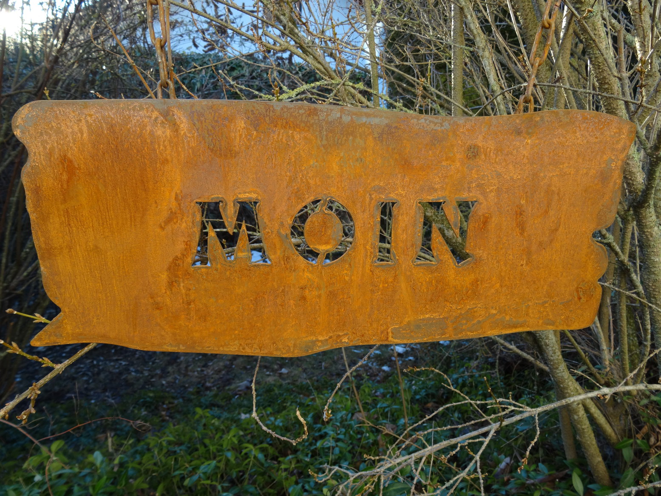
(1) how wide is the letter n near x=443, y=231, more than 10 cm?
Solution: No.
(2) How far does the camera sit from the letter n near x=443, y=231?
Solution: Approx. 43.9 cm.
